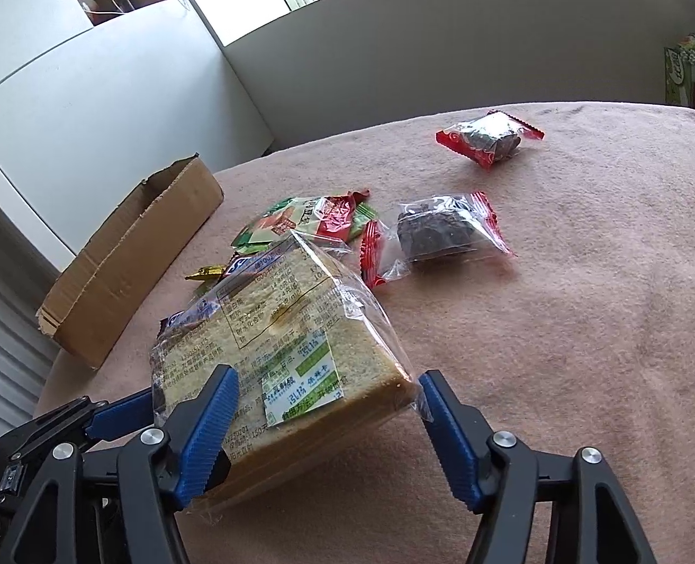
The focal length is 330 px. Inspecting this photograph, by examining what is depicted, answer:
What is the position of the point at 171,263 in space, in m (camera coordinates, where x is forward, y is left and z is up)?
(0.307, 0.185, 0.020)

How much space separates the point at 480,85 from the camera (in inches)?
23.52

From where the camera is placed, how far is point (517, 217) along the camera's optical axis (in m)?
0.179

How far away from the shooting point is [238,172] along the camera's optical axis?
396 mm

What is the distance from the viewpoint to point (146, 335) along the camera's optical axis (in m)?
0.239

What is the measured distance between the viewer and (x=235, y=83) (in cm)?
69.7

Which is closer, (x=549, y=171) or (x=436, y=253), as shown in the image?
(x=436, y=253)

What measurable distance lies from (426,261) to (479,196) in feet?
0.178

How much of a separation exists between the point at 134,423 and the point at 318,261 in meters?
0.126

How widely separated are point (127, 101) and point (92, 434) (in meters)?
0.594

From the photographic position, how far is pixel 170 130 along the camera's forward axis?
534 millimetres

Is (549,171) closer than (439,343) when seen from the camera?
No

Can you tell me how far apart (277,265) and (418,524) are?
0.403 feet

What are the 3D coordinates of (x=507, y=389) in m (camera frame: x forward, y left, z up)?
(0.118, -0.067, -0.044)

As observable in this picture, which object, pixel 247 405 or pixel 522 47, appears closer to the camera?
pixel 247 405

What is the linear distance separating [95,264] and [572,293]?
0.503 m

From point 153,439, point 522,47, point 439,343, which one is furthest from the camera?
point 522,47

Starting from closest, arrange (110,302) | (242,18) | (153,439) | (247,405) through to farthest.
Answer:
(153,439) → (247,405) → (110,302) → (242,18)

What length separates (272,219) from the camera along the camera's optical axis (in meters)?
0.243

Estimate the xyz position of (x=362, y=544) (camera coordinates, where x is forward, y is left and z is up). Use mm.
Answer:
(96, -8, -102)

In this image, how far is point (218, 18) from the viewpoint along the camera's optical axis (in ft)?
1.961

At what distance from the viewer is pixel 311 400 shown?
98 mm

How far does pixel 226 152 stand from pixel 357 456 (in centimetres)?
73.2
